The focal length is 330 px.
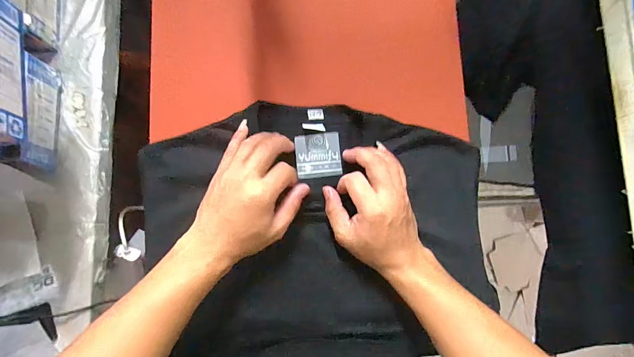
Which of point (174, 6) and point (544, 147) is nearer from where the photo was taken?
point (174, 6)

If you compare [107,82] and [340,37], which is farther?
[107,82]

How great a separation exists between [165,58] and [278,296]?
0.317 m

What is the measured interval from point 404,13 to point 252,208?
329 mm

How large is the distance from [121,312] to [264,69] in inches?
12.26

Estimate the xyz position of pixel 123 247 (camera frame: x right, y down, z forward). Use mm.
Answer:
(-334, 120, 572)

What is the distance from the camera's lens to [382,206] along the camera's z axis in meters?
0.339

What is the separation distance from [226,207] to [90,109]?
356mm

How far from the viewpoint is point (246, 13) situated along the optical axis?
42.1 cm

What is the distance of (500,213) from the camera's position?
1.251 meters

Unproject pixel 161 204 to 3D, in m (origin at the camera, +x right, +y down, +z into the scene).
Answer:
(-0.183, 0.030, 0.389)

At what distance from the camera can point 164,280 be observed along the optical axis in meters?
0.308

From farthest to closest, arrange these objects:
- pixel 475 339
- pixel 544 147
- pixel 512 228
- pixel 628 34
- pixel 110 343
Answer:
pixel 512 228 → pixel 544 147 → pixel 628 34 → pixel 475 339 → pixel 110 343

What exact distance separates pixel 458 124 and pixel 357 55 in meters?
0.162

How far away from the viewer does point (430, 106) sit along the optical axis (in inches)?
17.36

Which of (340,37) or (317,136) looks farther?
(340,37)

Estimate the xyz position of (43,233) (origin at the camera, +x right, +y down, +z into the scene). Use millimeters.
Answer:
(-406, 82, 492)

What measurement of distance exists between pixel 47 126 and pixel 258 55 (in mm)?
333

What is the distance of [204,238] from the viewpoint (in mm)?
329

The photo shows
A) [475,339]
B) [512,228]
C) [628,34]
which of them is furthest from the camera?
[512,228]

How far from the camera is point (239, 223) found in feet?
1.058

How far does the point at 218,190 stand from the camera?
0.343 meters

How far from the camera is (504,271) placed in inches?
49.21
